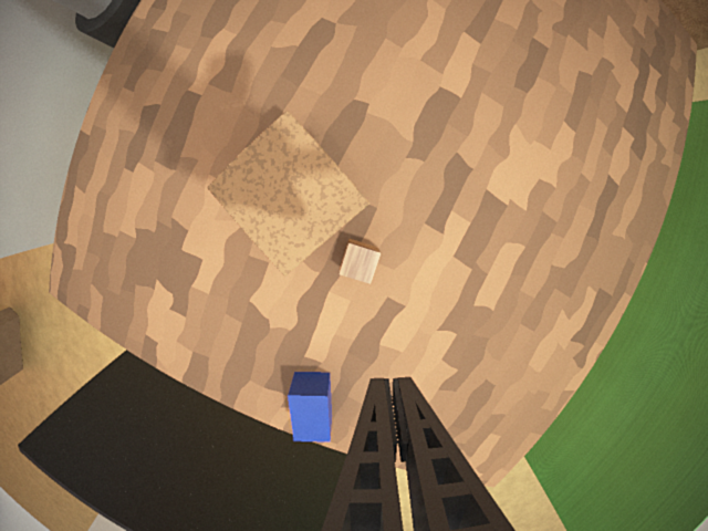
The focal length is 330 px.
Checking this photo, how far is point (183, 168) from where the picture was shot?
0.285 m

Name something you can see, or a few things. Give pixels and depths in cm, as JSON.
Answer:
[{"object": "cube", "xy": [360, 261], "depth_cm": 27.9}, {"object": "block", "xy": [311, 406], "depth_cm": 29.5}, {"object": "box", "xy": [287, 194], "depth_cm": 21.6}]

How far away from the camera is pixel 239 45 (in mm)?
257

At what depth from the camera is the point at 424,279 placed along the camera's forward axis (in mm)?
313

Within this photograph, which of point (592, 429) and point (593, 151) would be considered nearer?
point (593, 151)

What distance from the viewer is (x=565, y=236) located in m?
0.305

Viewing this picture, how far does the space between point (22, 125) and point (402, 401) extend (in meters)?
0.561

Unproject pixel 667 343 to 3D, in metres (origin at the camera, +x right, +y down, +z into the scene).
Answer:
(0.506, 0.126, 0.340)

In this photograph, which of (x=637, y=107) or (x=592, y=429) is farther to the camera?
(x=592, y=429)

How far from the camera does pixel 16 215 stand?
30.8cm

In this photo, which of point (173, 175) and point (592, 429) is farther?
point (592, 429)

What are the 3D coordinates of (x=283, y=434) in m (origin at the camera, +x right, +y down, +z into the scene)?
(-0.167, 0.401, 0.691)

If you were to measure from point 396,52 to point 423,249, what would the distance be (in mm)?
194

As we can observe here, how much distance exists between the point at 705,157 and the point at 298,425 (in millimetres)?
809

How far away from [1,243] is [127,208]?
30.4cm

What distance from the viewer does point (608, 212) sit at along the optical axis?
0.299 m

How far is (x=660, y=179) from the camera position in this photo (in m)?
0.287

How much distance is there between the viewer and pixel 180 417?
57.5cm
